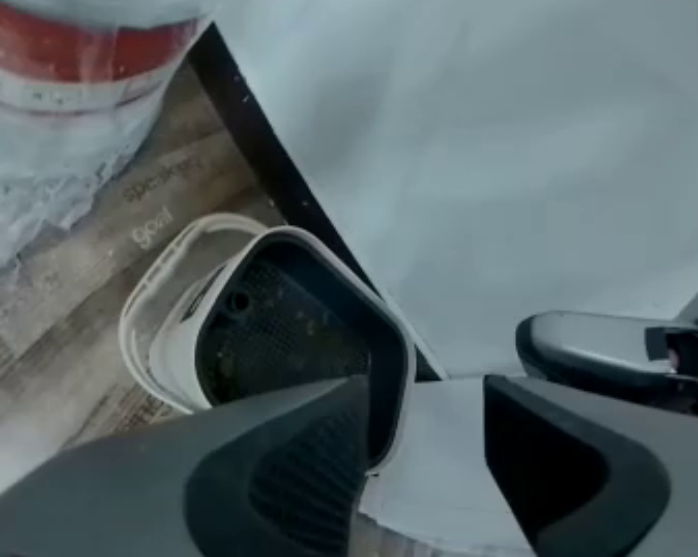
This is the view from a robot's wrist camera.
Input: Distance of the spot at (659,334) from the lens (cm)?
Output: 10.8 centimeters.
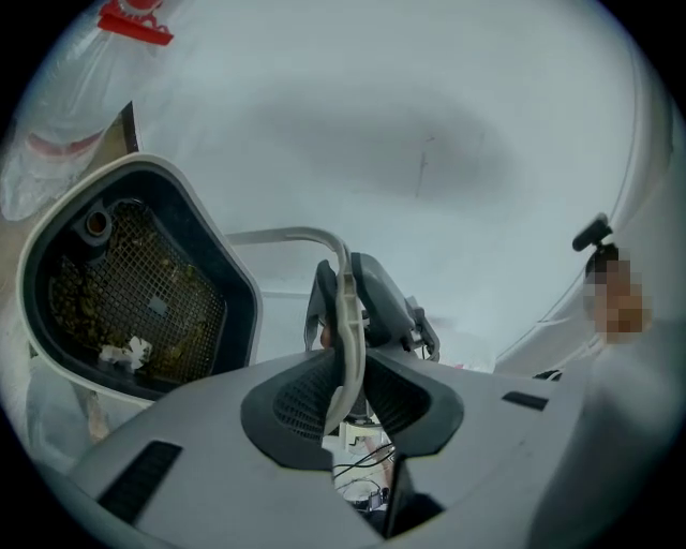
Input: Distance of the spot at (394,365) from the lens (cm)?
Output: 8.4 centimeters.
